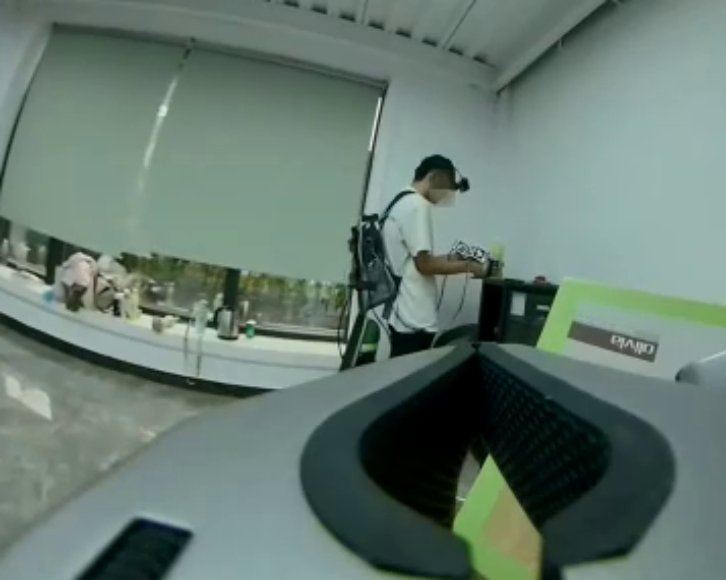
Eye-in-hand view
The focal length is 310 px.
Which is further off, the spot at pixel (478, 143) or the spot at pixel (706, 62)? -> The spot at pixel (478, 143).
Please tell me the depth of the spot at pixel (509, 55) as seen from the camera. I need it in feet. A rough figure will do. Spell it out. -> Six feet.
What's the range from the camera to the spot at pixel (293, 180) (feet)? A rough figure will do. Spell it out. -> Eight feet.
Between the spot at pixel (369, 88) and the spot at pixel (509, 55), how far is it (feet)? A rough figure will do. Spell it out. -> Four feet.
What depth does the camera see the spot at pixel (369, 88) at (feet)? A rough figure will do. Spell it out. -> Eight feet.
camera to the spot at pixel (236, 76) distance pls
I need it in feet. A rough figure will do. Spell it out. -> Seven feet.
